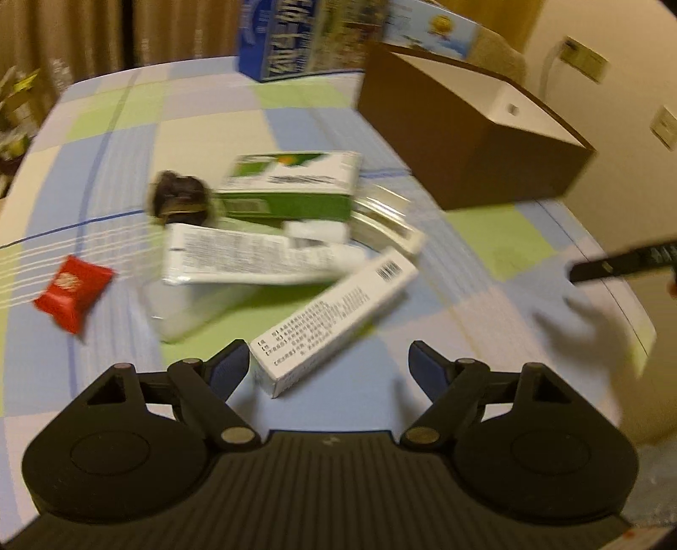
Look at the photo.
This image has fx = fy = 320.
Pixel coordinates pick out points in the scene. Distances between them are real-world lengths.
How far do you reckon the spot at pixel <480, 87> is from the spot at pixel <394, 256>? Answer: about 49.6 centimeters
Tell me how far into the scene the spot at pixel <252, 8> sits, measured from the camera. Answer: about 35.9 centimeters
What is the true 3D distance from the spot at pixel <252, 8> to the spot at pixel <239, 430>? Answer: about 55.2 centimeters
